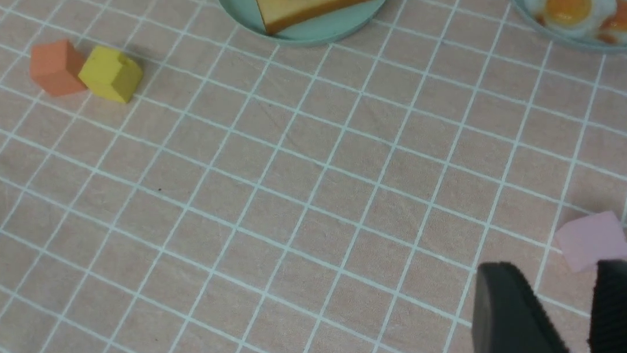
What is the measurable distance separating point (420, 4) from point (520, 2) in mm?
96

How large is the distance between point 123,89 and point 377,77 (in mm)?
236

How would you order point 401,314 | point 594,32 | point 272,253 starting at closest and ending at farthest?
1. point 401,314
2. point 272,253
3. point 594,32

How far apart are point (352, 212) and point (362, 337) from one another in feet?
0.331

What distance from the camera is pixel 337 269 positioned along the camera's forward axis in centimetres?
42.2

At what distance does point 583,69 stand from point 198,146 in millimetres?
356

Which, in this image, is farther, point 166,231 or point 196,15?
point 196,15

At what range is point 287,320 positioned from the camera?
0.413 m

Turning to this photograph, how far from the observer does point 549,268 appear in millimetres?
399

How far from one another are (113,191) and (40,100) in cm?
13.3

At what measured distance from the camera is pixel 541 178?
0.428 meters

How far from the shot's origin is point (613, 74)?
457mm

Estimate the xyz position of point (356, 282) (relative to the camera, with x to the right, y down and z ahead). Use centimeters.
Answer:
(3.5, 8.5, 41.6)

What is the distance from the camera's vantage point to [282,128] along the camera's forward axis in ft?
1.574

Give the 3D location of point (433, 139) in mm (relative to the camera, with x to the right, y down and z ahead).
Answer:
(105, -32, 455)

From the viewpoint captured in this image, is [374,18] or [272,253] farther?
[374,18]

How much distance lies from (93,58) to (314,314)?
12.01 inches

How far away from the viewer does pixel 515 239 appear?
412 millimetres

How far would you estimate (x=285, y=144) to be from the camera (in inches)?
18.62

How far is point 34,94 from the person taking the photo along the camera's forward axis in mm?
531

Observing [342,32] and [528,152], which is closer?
[528,152]

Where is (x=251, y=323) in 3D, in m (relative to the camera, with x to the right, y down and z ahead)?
(-0.048, 0.115, 0.416)

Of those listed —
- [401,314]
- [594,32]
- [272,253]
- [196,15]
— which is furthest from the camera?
[196,15]
